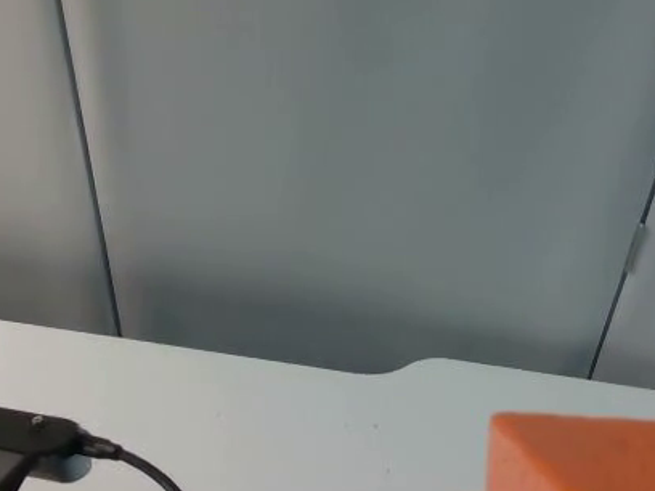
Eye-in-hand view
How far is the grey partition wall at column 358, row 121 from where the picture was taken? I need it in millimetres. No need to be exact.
661
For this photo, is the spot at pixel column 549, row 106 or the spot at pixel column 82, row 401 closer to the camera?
spot at pixel column 549, row 106
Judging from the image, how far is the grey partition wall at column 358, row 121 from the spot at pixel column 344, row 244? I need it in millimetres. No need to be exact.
112
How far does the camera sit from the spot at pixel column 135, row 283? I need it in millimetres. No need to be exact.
810
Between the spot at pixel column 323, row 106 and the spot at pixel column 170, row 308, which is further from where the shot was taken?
spot at pixel column 170, row 308
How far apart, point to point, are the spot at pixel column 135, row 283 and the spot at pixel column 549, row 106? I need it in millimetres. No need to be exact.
371
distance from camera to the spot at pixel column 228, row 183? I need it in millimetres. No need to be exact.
720
